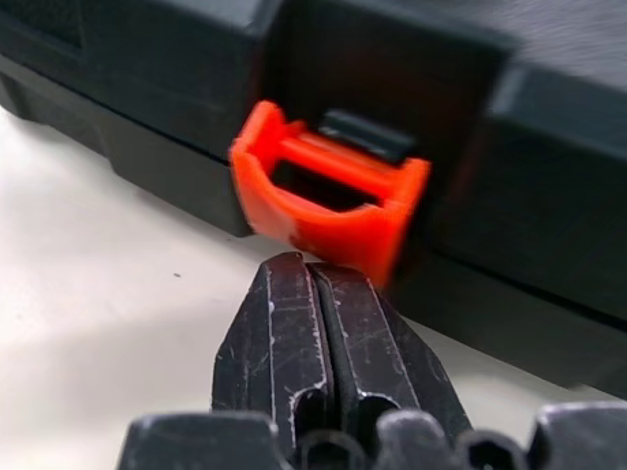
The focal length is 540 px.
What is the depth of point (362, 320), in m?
0.071
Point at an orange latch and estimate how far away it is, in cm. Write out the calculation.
Pixel: (358, 237)
Edges: (231, 157), (405, 225)
Size in pixels = √((405 - 231)² + (225 - 157)²) = 187 px
True size ≈ 2.9 cm
Distance from the camera = focal length × true size / size in pixels = 540 × 2.9 / 187 = 8.4 cm
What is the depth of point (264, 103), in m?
0.088
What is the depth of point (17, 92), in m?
0.142
